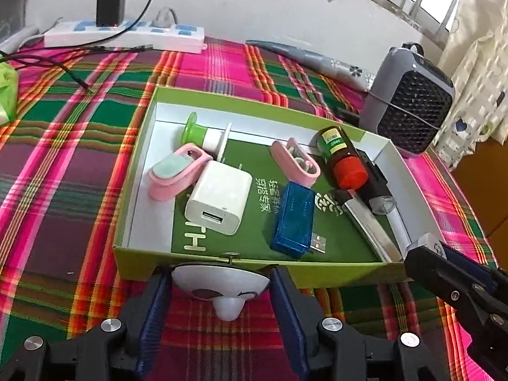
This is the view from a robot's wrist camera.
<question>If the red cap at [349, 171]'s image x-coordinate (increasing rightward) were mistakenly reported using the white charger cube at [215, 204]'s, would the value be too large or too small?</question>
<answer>too small</answer>
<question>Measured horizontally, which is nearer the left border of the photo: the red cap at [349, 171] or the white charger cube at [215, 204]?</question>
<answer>the white charger cube</answer>
